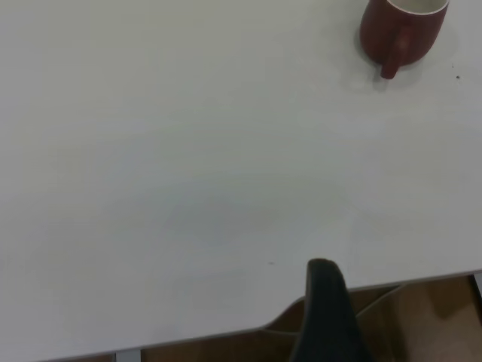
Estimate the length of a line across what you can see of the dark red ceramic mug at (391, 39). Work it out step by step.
Real size: about 8.7 cm
Opposite edges: (360, 39), (435, 39)
Size in the image = 435 - 360 = 75 px
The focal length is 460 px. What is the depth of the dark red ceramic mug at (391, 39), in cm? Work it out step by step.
Distance = focal length * real size / size in the image = 460 * 8.7 / 75 = 53.4 cm
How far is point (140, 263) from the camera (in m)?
0.465
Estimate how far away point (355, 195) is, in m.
0.502
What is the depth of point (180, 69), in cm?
57.0
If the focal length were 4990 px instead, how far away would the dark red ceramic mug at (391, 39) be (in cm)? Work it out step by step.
Distance = focal length * real size / size in the image = 4990 * 8.7 / 75 = 578.8 cm
